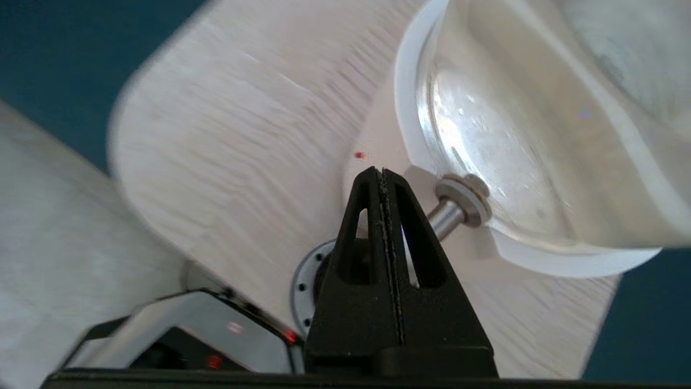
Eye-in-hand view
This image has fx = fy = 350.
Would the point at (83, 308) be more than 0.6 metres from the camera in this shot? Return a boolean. True
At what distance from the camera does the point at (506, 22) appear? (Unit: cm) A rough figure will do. 20 centimetres
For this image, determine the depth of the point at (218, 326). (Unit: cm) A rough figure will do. 83 centimetres
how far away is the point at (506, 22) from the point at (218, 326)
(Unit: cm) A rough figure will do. 85 centimetres
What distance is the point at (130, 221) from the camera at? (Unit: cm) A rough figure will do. 110 centimetres
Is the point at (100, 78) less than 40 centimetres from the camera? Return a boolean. False
